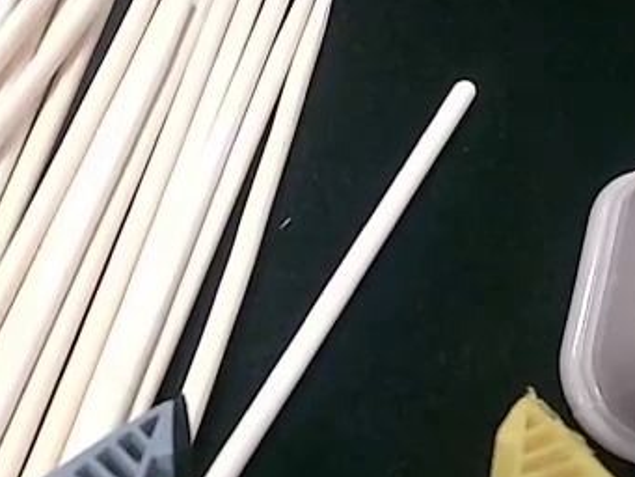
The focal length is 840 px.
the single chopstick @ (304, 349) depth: 179 mm.
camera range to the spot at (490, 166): 209 mm.
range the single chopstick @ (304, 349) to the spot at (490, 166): 67 mm.
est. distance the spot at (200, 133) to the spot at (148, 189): 18 mm.
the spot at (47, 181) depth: 181 mm.
